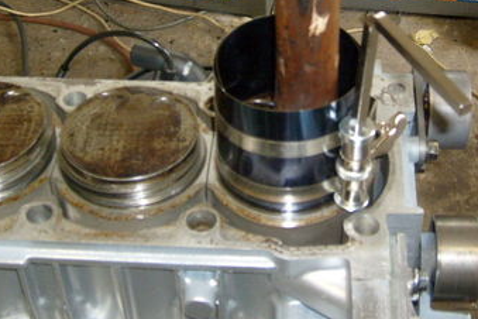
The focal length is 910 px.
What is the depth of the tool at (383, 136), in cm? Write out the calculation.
Opposite edges: (334, 202), (461, 88)
Actual size across the line of sight ≈ 8.7 cm
Size in pixels = √((461 - 334)² + (202 - 88)²) = 171 px
Distance from the camera = focal length · actual size / size in pixels = 910 · 8.7 / 171 = 46.3 cm
